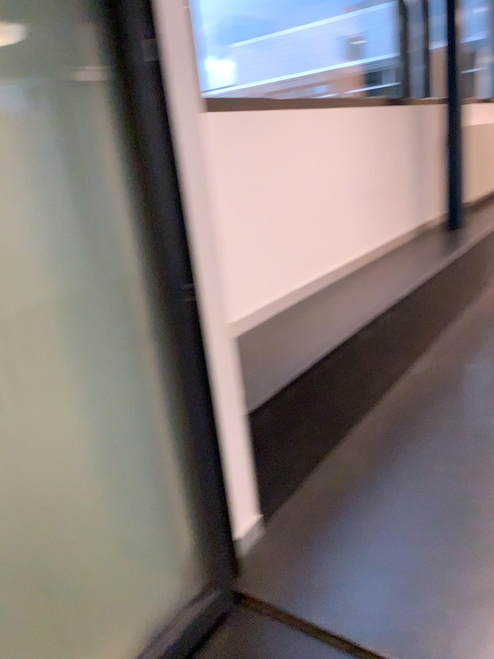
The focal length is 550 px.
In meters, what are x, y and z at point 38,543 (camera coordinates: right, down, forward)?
(-0.50, 0.54, 1.33)

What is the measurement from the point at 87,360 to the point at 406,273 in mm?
2761

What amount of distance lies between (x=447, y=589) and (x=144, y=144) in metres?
1.59

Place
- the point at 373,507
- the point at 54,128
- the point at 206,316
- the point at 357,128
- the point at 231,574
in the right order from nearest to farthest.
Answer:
the point at 54,128
the point at 231,574
the point at 373,507
the point at 206,316
the point at 357,128

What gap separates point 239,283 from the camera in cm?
293

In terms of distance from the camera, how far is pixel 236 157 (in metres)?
2.82

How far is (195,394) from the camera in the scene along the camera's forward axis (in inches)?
69.6

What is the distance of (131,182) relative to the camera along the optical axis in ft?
4.42

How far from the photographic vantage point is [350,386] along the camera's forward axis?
113 inches

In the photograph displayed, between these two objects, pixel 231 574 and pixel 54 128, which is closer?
pixel 54 128

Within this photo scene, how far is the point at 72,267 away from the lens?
1353 millimetres

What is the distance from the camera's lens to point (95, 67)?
130 cm

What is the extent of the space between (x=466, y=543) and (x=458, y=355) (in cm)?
168

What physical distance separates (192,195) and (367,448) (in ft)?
4.60

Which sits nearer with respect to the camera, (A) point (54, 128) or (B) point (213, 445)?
(A) point (54, 128)

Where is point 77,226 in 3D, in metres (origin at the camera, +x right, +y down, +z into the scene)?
(-0.42, -0.24, 1.36)

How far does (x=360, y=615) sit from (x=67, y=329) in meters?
1.20

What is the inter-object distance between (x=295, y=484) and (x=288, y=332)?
734mm

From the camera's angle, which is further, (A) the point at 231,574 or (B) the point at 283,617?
(A) the point at 231,574

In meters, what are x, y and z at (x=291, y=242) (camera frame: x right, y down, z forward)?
(0.28, -0.49, 3.36)

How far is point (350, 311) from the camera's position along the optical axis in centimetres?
301

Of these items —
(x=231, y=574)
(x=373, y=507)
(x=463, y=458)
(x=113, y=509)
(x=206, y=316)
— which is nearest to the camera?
(x=113, y=509)

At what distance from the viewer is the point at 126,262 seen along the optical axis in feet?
4.65
